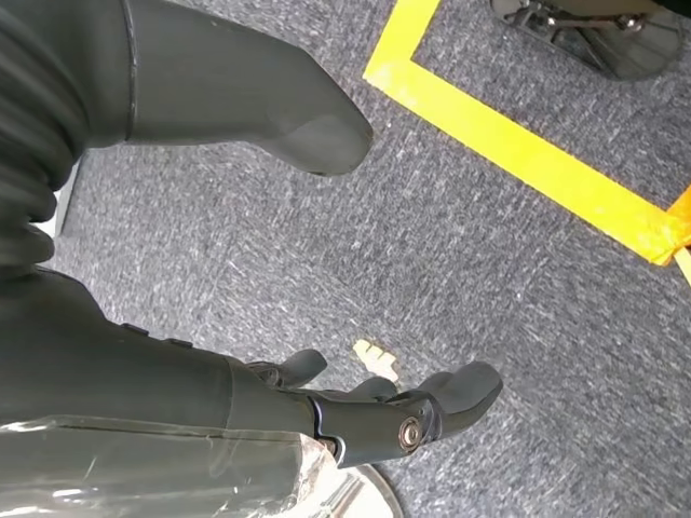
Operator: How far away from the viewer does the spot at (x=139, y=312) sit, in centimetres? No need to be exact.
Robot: 118 cm
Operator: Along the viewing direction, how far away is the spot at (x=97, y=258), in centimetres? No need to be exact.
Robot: 123 cm
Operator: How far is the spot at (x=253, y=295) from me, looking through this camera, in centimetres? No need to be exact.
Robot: 96 cm
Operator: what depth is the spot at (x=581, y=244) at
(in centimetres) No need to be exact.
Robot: 62 cm
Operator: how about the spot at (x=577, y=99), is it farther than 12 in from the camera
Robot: Yes
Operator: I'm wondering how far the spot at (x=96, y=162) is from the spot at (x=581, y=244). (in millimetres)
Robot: 1102 mm
